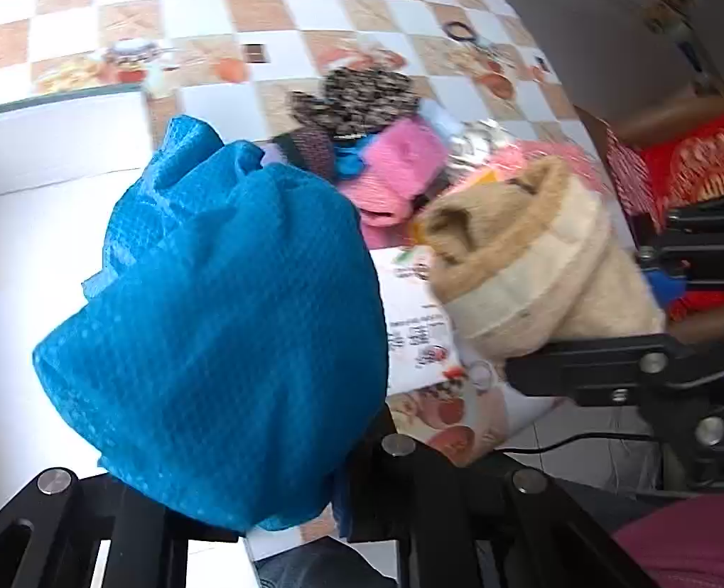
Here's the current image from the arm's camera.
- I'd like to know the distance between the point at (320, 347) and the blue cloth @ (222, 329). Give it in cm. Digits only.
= 1.6
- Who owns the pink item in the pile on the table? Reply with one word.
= Unknown
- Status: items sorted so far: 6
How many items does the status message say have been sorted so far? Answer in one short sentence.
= The status message says 6 items have been sorted.
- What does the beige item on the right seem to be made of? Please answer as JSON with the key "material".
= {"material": "fabric"}
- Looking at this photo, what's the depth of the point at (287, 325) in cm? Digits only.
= 6.3
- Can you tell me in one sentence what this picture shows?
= Black grippers are holding a blue textured cloth and a beige fabric item above a table with a checked, food-patterned cover, where a pile of colourful fabric items lies.
